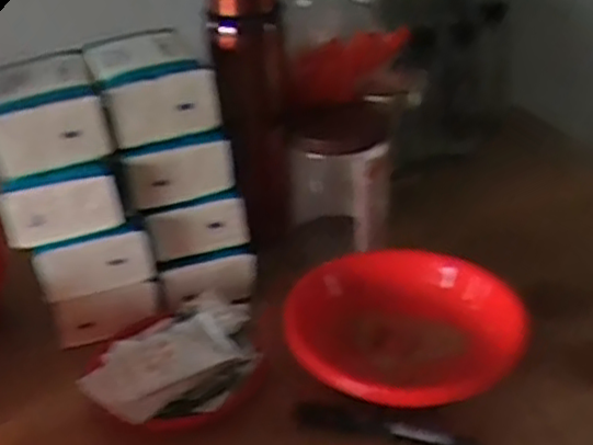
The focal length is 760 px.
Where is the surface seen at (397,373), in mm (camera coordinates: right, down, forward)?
(85, 127, 643)

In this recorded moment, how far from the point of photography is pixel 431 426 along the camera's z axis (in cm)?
55.7

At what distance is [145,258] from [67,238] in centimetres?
6.8

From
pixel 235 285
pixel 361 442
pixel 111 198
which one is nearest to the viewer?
pixel 361 442

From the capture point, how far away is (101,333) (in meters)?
0.668

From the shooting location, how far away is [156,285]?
67.7 cm

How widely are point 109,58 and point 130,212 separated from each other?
14.7cm

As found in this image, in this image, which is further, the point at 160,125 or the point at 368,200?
the point at 368,200

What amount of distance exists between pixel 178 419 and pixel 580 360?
33.0 cm

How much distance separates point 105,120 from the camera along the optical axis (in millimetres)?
611

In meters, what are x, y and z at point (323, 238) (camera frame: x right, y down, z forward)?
(0.027, 0.016, 0.760)

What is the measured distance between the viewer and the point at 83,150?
2.030ft

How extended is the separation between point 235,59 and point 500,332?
1.126 ft

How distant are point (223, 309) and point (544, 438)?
0.276m

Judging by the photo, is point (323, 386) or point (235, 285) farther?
point (235, 285)

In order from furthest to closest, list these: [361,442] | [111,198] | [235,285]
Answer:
[235,285], [111,198], [361,442]

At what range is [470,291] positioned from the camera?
2.180 feet

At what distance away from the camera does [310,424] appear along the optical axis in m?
0.576

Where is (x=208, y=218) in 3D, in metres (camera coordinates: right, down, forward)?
(-0.079, -0.003, 0.680)

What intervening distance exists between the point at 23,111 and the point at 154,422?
10.34 inches

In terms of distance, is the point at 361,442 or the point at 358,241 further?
the point at 358,241

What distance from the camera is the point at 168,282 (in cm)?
69.5

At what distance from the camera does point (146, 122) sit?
0.624 m
